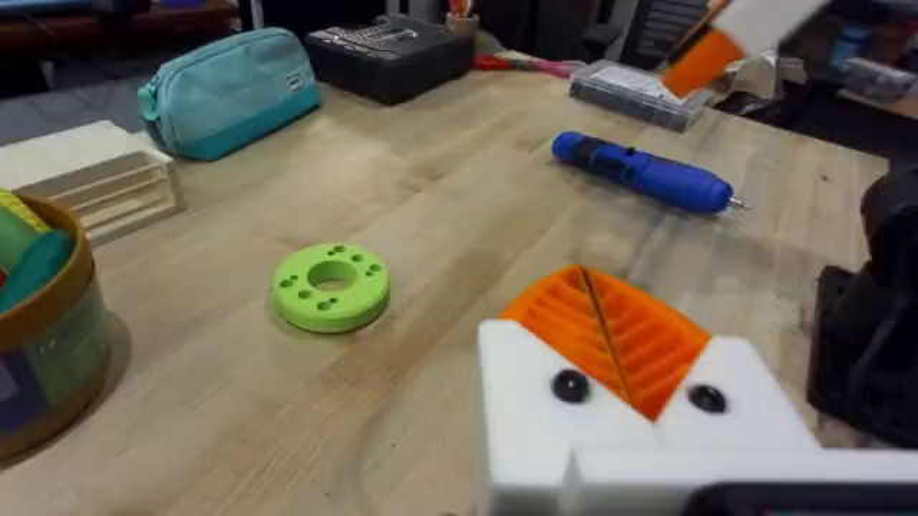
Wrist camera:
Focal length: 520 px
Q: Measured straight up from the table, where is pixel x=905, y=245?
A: It's 122 millimeters up.
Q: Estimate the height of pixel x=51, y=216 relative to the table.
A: It's 94 millimeters up.
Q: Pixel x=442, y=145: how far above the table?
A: Its height is 0 millimeters.
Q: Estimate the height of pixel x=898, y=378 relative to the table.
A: It's 25 millimeters up.
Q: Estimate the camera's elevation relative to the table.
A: The camera is at 288 millimeters.
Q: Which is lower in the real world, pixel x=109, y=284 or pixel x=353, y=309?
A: It's pixel x=109, y=284.
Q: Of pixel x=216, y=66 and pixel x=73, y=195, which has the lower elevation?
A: It's pixel x=73, y=195.
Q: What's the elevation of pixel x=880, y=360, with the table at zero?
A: It's 34 millimeters up.
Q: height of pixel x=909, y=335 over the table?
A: It's 62 millimeters up.
